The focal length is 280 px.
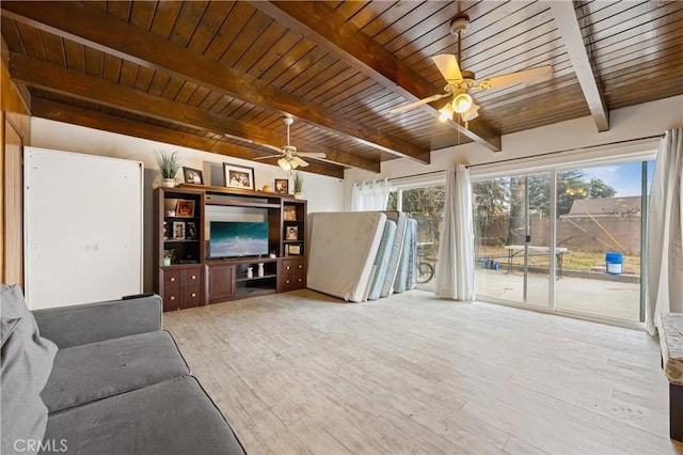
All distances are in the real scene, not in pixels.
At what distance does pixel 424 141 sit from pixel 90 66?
14.1 feet

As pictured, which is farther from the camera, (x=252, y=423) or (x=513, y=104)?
(x=513, y=104)

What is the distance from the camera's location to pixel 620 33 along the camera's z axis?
2.10 metres

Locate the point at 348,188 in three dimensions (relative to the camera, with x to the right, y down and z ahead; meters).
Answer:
(0.16, -0.92, 6.66)

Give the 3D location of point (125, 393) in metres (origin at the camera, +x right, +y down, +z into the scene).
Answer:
(-1.02, 0.78, 1.32)

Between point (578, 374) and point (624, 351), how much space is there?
0.89 meters

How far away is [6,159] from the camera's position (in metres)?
2.39

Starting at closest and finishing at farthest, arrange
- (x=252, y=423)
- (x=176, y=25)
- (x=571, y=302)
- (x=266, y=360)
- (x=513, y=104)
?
(x=252, y=423)
(x=176, y=25)
(x=266, y=360)
(x=513, y=104)
(x=571, y=302)

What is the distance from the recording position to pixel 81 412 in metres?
1.17

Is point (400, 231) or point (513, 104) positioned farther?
point (400, 231)

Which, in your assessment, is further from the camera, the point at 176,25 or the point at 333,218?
the point at 333,218

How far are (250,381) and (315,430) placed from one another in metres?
0.77

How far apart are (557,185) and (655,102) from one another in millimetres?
1255

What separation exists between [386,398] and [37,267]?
3.79m

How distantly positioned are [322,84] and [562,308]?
4.31 meters

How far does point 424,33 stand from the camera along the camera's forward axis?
2.14 m

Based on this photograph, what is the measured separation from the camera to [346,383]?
86.0 inches

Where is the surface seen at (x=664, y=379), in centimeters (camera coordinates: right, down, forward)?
(255, 120, 222)

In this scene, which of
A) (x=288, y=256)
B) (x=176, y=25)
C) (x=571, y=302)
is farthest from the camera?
(x=288, y=256)

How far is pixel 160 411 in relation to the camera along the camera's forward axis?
116 cm

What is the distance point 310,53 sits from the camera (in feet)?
7.88

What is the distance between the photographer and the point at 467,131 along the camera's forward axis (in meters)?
3.54

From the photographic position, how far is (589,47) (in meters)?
2.26
